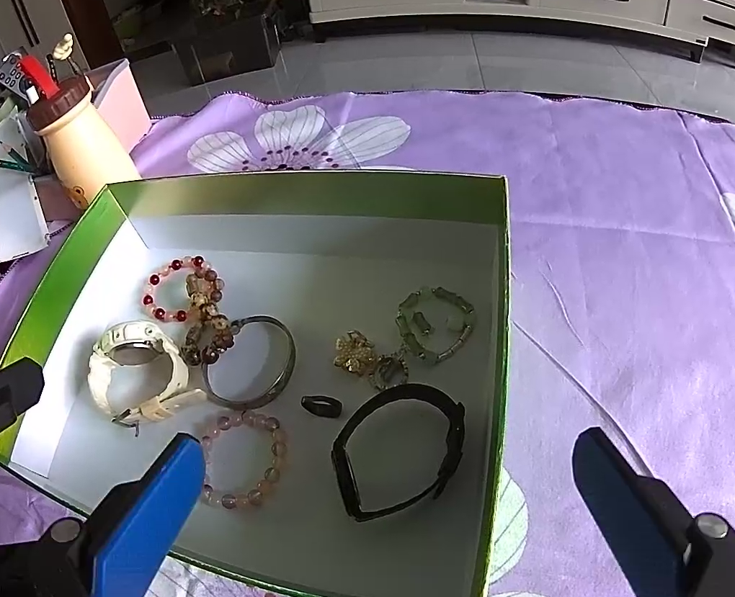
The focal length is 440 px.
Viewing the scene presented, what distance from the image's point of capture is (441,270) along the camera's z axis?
0.27 metres

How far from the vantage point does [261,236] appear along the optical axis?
11.47 inches

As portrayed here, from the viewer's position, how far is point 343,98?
1.384ft

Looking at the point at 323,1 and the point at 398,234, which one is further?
the point at 323,1

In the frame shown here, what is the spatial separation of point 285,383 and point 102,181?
0.828 ft

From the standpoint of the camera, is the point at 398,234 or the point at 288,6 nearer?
the point at 398,234

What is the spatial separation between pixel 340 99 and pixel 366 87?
102.4cm

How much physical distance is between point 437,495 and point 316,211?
0.17m

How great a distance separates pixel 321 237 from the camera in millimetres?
281

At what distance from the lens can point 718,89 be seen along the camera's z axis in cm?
120.3

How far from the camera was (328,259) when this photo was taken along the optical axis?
0.956 ft

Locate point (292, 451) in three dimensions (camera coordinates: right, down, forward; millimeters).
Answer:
(-40, 79, 220)

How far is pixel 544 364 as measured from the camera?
23.1 centimetres

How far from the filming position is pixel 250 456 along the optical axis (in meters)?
0.22

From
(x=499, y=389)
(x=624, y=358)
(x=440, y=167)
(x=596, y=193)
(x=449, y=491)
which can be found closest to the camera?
(x=499, y=389)

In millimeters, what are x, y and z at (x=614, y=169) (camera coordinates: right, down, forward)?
(205, -110, 319)

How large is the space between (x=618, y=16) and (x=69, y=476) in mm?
1986

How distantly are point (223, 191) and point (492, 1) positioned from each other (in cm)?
162.2

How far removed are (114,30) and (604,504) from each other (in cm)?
314.5

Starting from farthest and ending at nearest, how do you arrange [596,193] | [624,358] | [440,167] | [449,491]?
1. [440,167]
2. [596,193]
3. [624,358]
4. [449,491]

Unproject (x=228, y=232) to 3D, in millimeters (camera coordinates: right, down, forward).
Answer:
(-96, -46, 294)

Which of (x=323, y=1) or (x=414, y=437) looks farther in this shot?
(x=323, y=1)

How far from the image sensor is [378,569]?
0.18 metres
